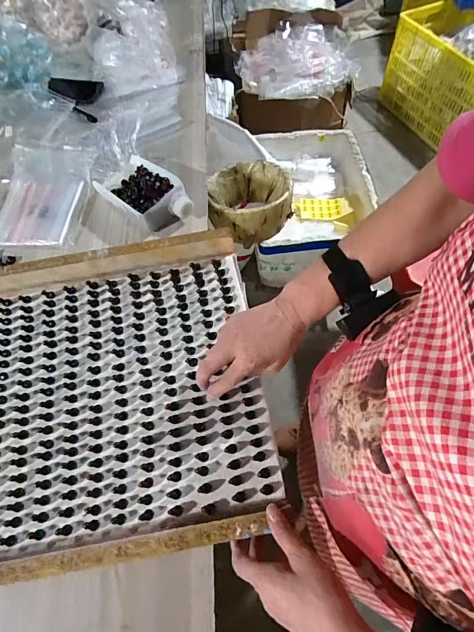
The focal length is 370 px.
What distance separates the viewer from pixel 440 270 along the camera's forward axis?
0.245 metres

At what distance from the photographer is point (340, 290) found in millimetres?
398

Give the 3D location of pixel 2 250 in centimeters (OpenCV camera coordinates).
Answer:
(-41.5, -11.5, 65.0)

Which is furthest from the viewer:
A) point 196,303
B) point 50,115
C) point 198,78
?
point 198,78

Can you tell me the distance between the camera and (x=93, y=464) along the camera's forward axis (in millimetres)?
440

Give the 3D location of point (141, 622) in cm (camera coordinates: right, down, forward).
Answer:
(-10.6, 34.1, 40.9)

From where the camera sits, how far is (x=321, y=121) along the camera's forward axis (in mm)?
1681

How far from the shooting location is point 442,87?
1550mm

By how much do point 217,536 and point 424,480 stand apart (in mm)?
229

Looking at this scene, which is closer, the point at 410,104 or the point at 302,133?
the point at 302,133

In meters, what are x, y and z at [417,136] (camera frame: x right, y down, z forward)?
(0.855, -0.848, 1.738)

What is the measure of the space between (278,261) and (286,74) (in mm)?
883

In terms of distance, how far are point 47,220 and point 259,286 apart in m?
0.849

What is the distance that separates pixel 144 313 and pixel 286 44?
5.147ft

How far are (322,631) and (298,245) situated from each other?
1044mm

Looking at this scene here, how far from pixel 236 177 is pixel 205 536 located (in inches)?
26.25

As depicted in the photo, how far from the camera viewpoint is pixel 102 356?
0.506 meters

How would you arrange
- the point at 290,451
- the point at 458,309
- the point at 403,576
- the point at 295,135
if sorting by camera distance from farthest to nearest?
the point at 295,135
the point at 290,451
the point at 403,576
the point at 458,309

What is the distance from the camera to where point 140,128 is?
762 millimetres

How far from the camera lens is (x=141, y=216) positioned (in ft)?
2.037

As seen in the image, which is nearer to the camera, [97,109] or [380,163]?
[97,109]

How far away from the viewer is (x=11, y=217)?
0.665 m

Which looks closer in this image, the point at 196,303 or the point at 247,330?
the point at 247,330
